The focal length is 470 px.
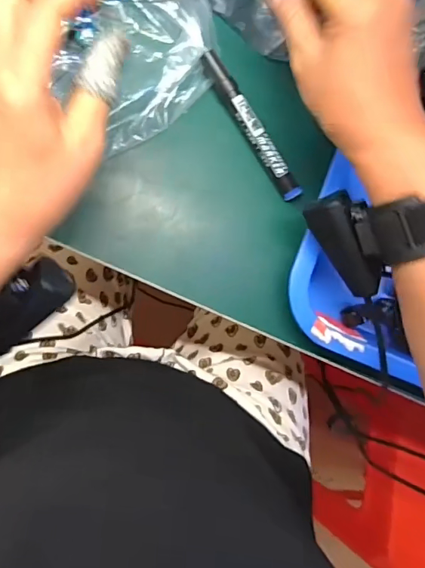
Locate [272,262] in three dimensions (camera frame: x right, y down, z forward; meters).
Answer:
(0.048, -0.020, 0.384)

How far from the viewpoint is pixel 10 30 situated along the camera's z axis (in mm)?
202

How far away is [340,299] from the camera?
1.282 feet

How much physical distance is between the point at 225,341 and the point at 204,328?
0.04 m

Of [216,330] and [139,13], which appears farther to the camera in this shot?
[216,330]

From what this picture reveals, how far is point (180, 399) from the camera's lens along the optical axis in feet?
1.56

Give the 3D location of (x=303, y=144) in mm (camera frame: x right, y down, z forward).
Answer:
(74, -116, 380)

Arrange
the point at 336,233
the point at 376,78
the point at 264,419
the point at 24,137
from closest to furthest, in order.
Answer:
the point at 24,137 < the point at 376,78 < the point at 336,233 < the point at 264,419

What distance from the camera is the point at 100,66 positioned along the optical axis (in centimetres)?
23.0

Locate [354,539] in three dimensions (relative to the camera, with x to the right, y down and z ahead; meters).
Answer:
(0.214, 0.387, 0.805)

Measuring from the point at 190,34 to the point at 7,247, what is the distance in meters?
0.23

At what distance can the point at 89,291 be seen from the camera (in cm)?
56.4

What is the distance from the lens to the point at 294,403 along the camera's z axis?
58.1 centimetres

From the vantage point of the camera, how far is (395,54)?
25.5 cm

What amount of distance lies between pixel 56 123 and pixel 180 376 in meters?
0.36

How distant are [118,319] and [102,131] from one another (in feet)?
1.27

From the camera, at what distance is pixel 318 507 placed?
85.9 centimetres

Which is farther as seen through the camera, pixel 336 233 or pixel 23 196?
pixel 336 233

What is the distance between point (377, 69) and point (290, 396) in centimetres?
41.1

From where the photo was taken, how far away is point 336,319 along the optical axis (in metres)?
0.39

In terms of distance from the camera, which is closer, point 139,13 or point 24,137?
point 24,137

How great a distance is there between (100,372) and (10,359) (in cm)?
10.3

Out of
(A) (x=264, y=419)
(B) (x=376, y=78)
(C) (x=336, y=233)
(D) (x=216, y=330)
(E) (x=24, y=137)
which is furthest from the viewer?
(D) (x=216, y=330)
